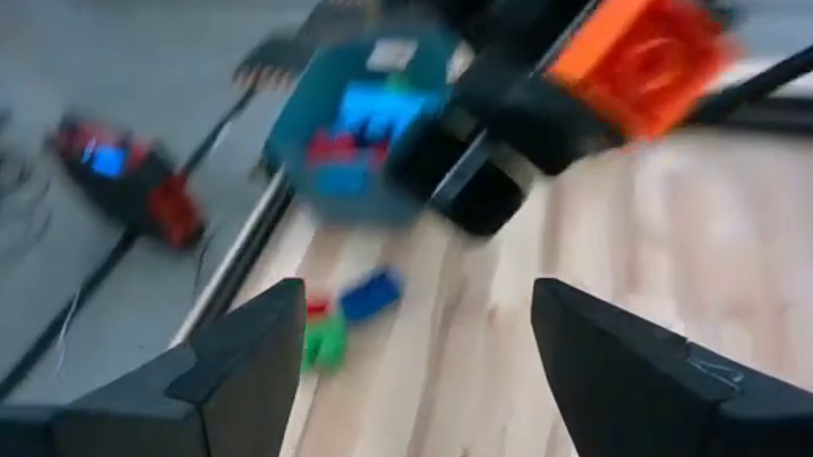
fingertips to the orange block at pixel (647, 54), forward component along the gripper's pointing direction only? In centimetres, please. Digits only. 4.3
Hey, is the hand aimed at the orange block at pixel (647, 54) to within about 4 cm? No
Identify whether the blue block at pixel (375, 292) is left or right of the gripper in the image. left
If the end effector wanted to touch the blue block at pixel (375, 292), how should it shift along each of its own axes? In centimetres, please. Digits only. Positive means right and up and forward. (-1.1, -20.8, 37.3)
